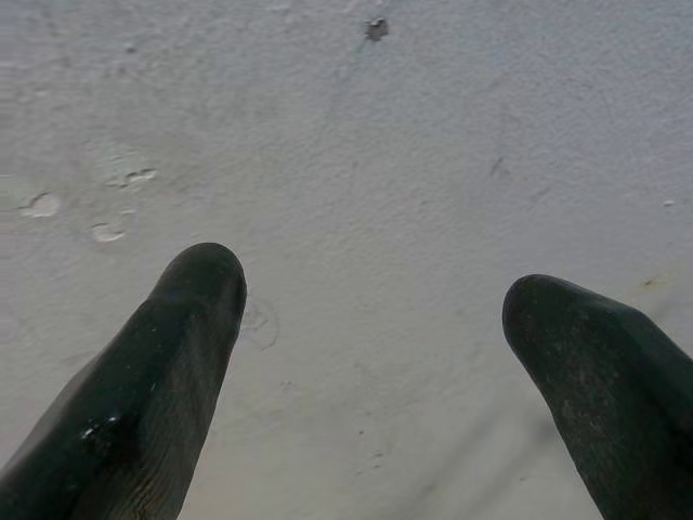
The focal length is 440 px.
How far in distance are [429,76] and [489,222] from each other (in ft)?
0.260

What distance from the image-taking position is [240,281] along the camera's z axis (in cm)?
10.1

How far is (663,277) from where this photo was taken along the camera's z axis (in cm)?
25.7

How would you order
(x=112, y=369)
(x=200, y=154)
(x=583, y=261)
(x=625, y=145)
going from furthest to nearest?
(x=583, y=261) → (x=625, y=145) → (x=200, y=154) → (x=112, y=369)

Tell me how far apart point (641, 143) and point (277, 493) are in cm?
33.2

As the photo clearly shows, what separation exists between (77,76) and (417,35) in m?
0.112

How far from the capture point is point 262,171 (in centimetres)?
17.2

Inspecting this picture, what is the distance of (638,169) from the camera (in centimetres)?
20.4

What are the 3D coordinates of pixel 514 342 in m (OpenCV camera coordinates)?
(0.038, 0.019, 0.101)

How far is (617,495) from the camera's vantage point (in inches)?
2.66

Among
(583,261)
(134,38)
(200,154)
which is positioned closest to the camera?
(134,38)

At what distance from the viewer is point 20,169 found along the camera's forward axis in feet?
0.511

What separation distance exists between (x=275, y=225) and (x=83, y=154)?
7.4 cm

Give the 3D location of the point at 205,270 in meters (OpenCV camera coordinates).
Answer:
(-0.029, 0.002, 0.090)

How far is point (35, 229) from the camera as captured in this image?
17.1 centimetres

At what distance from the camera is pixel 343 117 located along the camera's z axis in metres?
0.164

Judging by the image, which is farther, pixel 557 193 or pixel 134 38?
pixel 557 193

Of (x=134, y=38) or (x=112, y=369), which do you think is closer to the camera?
(x=112, y=369)

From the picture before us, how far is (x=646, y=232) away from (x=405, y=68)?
0.165 m

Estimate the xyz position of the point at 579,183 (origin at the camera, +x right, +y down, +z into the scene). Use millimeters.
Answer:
(108, -35, 204)

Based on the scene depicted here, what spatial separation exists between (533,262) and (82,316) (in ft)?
0.728

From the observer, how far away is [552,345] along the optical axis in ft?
0.279

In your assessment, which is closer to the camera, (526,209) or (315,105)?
(315,105)
